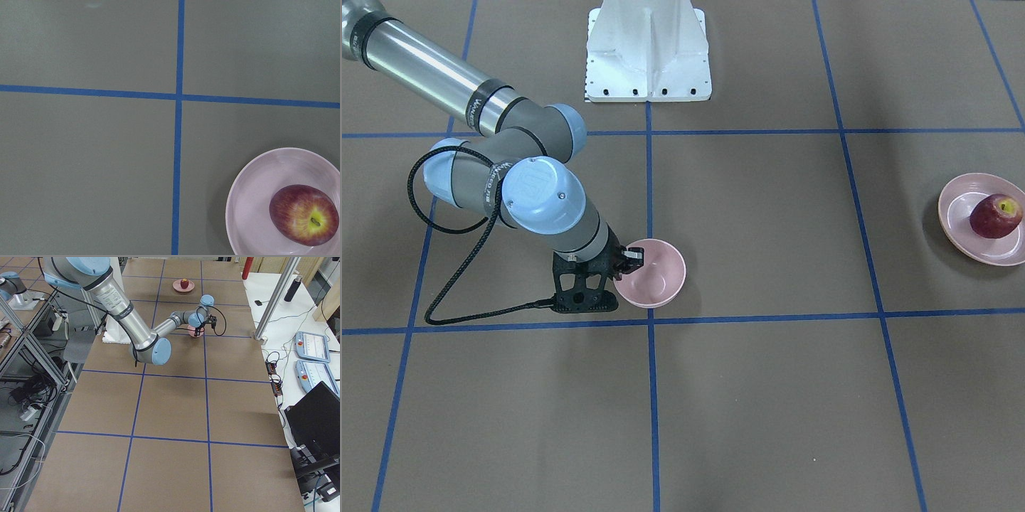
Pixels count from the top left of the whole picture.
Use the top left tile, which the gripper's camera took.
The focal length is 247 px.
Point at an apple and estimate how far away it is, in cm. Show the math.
Position in the image: (304, 215)
Endpoints: (291, 239), (317, 189)
Apparent span = √((317 - 291)² + (239 - 189)²) = 56 px
Real span ≈ 7.3 cm
Depth = focal length × real span / apparent span = 247 × 7.3 / 56 = 32.2 cm
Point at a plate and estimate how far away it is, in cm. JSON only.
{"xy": [249, 201], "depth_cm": 37.5}
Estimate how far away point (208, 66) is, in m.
0.398
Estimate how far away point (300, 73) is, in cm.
41.0
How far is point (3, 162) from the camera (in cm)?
35.7
